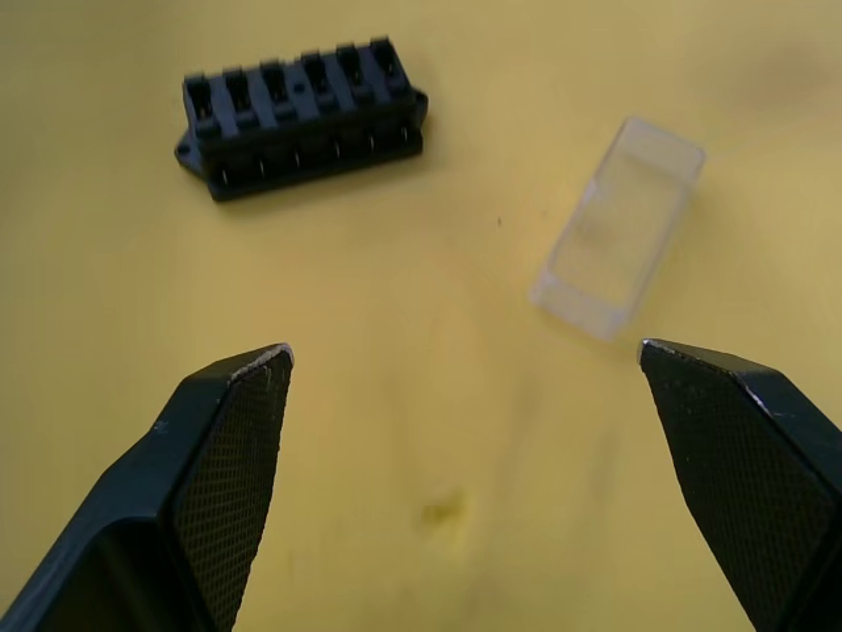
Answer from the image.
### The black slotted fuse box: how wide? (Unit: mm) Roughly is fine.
Around 48mm

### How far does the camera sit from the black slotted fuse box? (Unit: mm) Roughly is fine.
Around 193mm

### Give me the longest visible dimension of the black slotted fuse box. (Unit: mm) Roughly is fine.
Around 105mm

